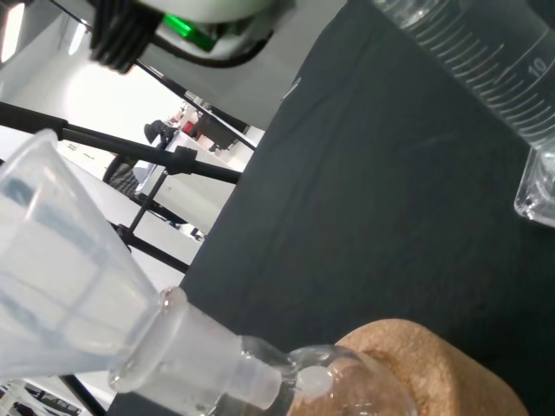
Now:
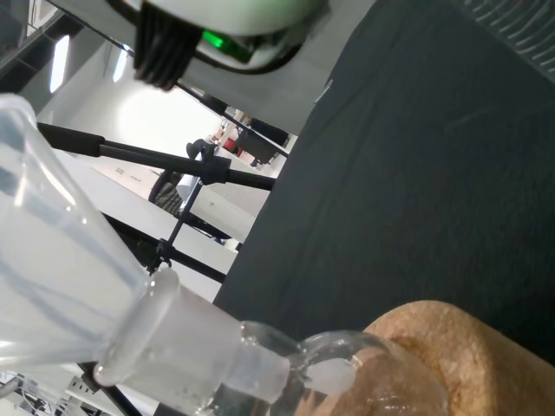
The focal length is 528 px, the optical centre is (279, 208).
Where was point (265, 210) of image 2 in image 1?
[230, 204]
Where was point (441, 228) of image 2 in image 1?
[407, 244]
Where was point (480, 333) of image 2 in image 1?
[447, 354]
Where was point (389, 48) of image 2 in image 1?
[359, 56]
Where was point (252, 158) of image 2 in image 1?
[211, 142]
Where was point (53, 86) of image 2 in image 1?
[5, 55]
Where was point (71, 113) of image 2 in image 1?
[23, 84]
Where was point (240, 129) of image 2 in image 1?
[200, 113]
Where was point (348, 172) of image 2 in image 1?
[316, 176]
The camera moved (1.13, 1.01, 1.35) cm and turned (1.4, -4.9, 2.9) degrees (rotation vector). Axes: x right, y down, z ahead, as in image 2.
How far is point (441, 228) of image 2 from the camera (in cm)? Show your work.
In image 1: (407, 244)
Lens distortion: small
Without the rotation = (407, 244) rotated by (-1.4, 4.9, -2.9) degrees = (458, 250)
Disparity in y = 250 - 228 = 22 px
Pixels from centre = 250 - 208 = 42 px
Depth = (focal length · move down - pixels from centre · move ahead) / disparity = (528 · 1.01 - 42 · 1.35) / 22 = (533.28 - 56.7) / 22 = 476.58 / 22 = 21.7 cm
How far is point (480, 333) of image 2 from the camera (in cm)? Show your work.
In image 1: (447, 354)
Lens distortion: small
Without the rotation = (447, 354) rotated by (-1.4, 4.9, -2.9) degrees = (508, 363)
Disparity in y = 363 - 333 = 30 px
Pixels from centre = 363 - 208 = 155 px
Depth = (focal length · move down - pixels from centre · move ahead) / disparity = (528 · 1.01 - 155 · 1.35) / 30 = (533.28 - 209.25) / 30 = 324.03 / 30 = 10.8 cm
